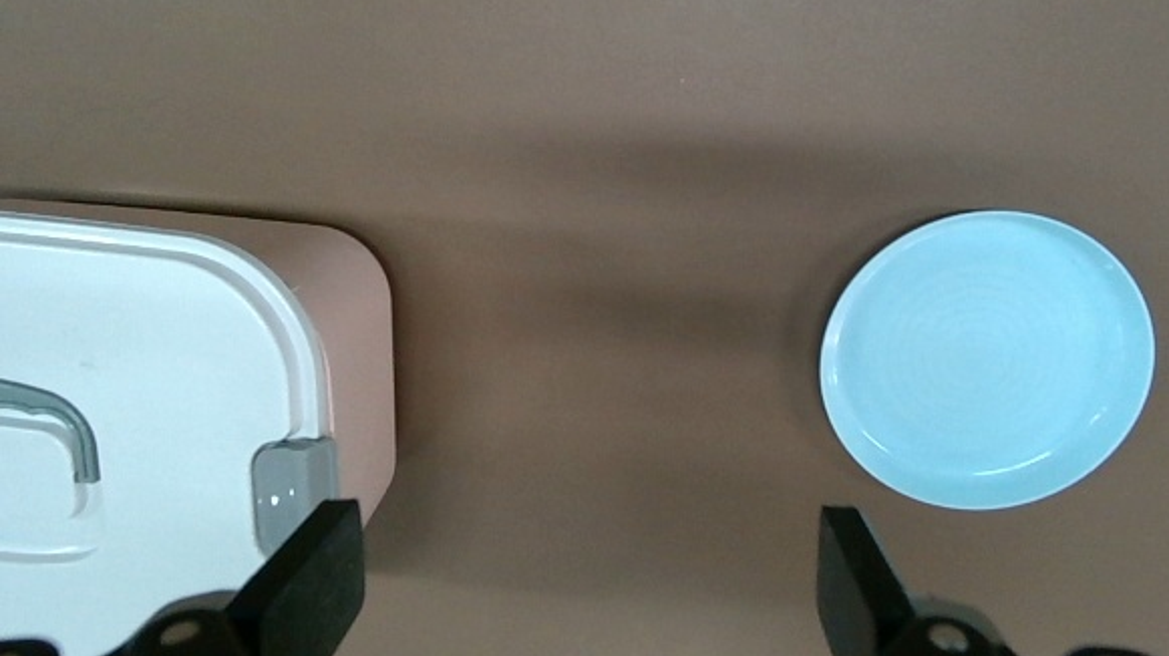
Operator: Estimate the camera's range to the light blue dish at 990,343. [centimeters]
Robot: approximately 45.6 centimeters
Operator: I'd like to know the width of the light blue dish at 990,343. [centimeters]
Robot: approximately 18.6 centimeters
